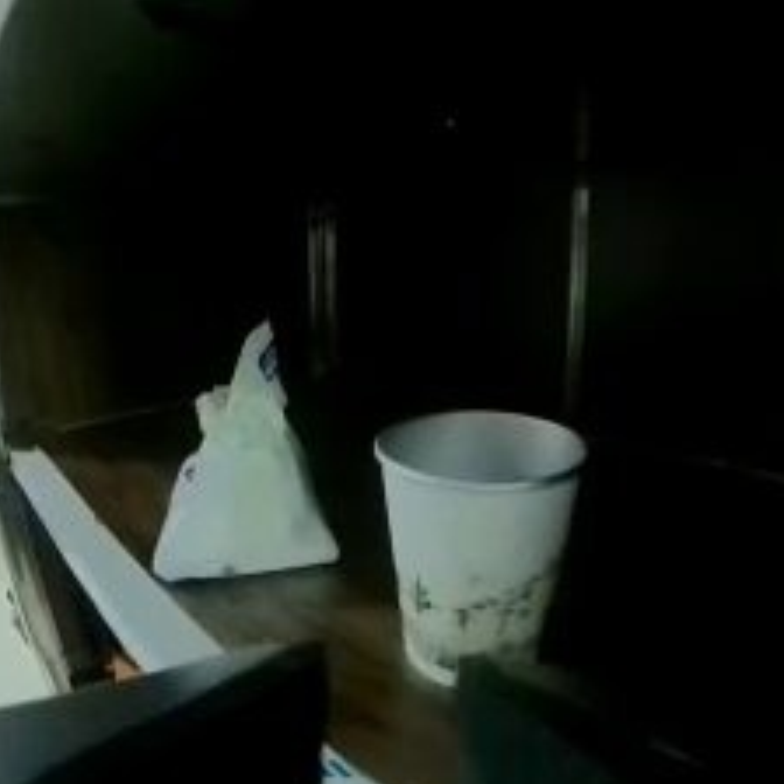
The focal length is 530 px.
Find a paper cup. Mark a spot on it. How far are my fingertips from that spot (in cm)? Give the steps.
Where the fingertips would meet: at (369, 626), depth ≈ 10.7 cm
Paper cup: at (481, 544), depth ≈ 15.0 cm
Forward = object depth - fingertip depth = 15.0 - 10.7 = 4.3 cm
Right of the fingertips ≈ 3.0 cm
Down from the fingertips ≈ -0.5 cm
Distance = √(forward² + right² + down²) = √(4.3² + 3.0² + (-0.5)²) = 5.3 cm
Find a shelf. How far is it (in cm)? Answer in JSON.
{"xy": [82, 551], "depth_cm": 26.4}
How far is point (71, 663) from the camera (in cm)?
48.3
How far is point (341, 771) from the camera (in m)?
0.137
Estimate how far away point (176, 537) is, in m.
0.228
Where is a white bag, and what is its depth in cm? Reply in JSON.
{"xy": [236, 474], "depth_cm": 23.7}
